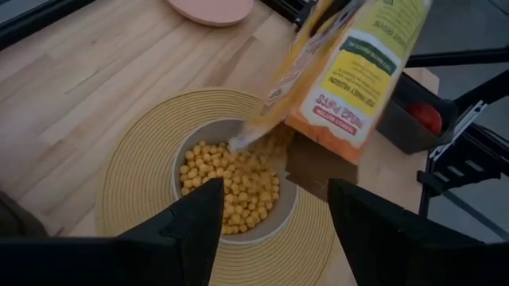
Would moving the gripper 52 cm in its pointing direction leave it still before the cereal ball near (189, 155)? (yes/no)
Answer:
no
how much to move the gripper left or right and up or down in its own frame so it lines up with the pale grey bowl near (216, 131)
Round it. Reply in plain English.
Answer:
The alignment correction needed for the pale grey bowl near (216, 131) in the gripper's frame is 7 cm to the left and 5 cm down.
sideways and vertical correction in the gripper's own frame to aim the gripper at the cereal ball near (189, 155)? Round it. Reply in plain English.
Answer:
The sideways and vertical offset from the gripper's axis to the cereal ball near (189, 155) is 10 cm to the left and 7 cm down.
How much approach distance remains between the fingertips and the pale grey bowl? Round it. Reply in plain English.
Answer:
The approach depth from the fingertips to the pale grey bowl is about 25 cm.
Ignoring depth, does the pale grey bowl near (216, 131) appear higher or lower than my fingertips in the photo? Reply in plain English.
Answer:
In the photo, the pale grey bowl near (216, 131) appears higher than the fingertips.
